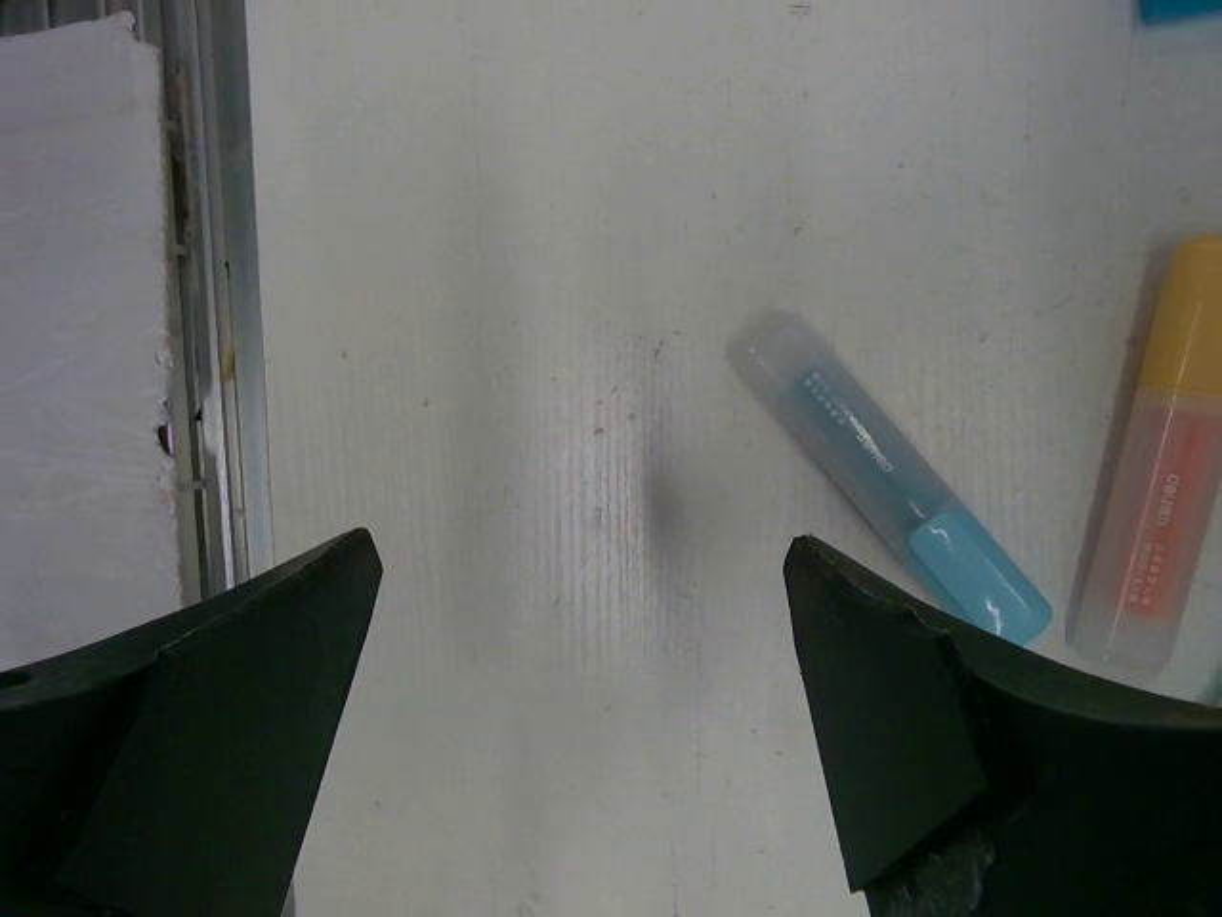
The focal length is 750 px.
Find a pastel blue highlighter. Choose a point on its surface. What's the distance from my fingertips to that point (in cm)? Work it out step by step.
Where the fingertips would meet: at (579, 553), depth ≈ 14.9 cm
Pastel blue highlighter: at (787, 363), depth ≈ 22.5 cm
Forward = object depth - fingertip depth = 22.5 - 14.9 = 7.6 cm
Right of the fingertips ≈ 5.9 cm
Down from the fingertips ≈ -4.8 cm
Total distance = √(forward² + right² + down²) = √(7.6² + 5.9² + (-4.8)²) = 10.8 cm
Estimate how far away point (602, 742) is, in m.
0.259
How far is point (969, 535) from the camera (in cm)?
20.9
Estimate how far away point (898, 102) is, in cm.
22.1
